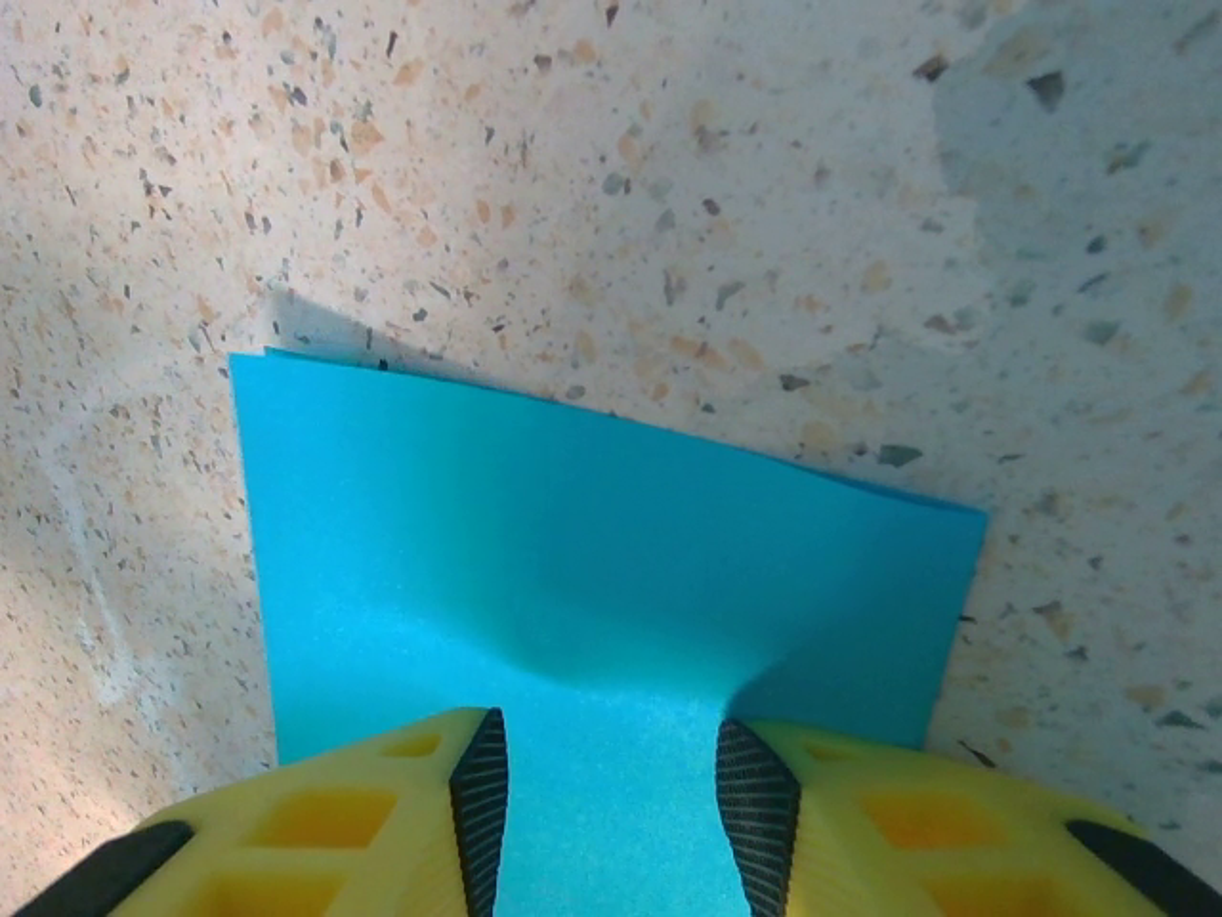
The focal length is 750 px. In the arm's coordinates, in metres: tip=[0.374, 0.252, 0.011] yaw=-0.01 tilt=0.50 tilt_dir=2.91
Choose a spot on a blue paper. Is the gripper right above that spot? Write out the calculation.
Blue paper: pixel (613, 581)
Spot straight below the gripper: (640, 723)
Offset right in the image ~ -0.003 m
Offset up in the image ~ 0.020 m
Image right, in the arm's axes = (cos(yaw), sin(yaw)) = (cos(-0.01), sin(-0.01)) = (1.000, -0.010)
Image up, in the arm's axes = (-sin(yaw), cos(yaw)) = (0.010, 1.000)
Move = offset right * image right + offset up * image up = -0.003 * (1.000, -0.010) + 0.020 * (0.010, 1.000) = (-0.003, 0.020) m
Goal = tip + move = (0.374, 0.252) + (-0.003, 0.020) = (0.371, 0.272) m
Length of the move = sqrt((-0.003)**2 + 0.020**2) = 0.02022 m
Lined up (within 0.02 m)? 0.02022 >= 0.02, so no
